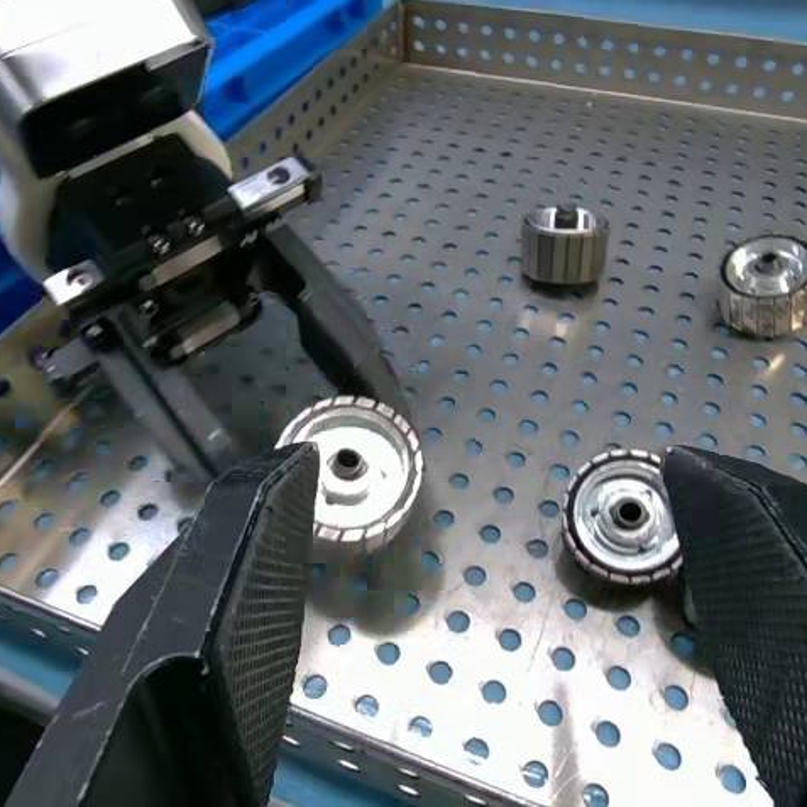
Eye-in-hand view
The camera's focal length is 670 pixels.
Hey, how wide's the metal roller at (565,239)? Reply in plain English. 35 millimetres wide.
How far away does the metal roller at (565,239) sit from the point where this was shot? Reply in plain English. 274 millimetres or so.
